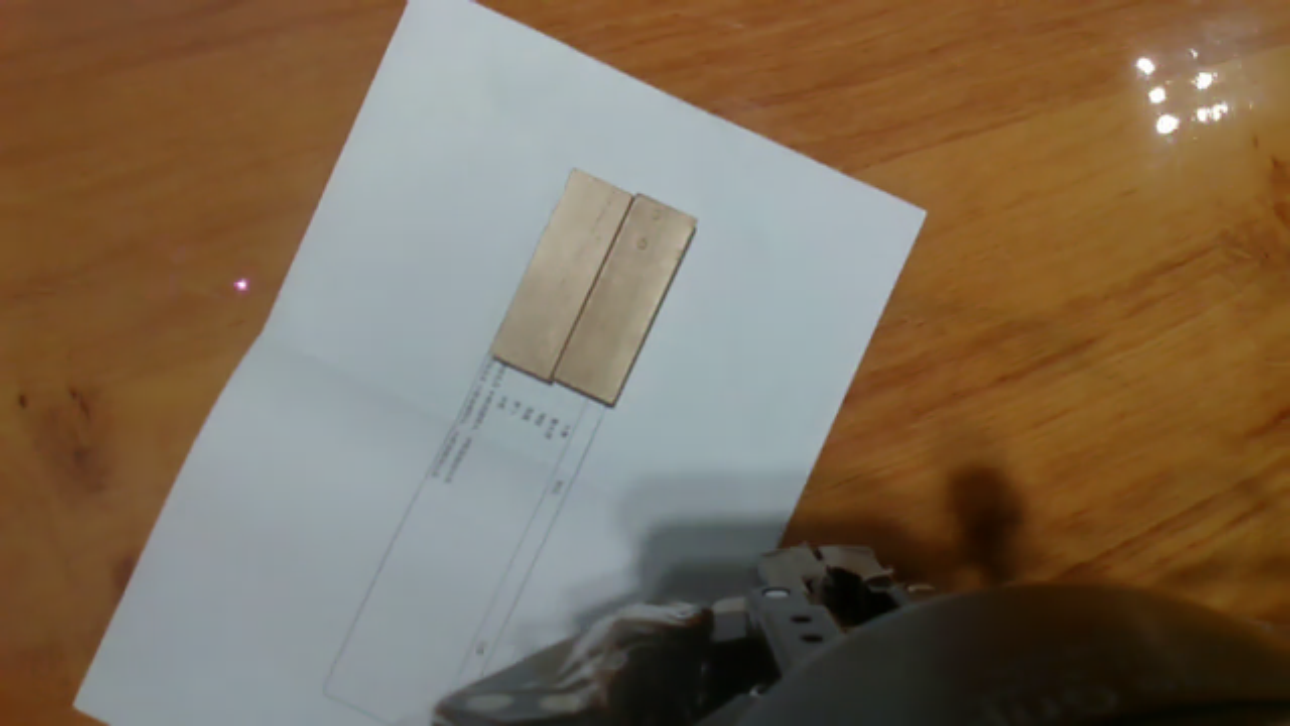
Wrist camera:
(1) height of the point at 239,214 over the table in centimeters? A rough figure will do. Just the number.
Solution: 0
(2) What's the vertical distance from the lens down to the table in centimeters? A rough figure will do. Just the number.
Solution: 35
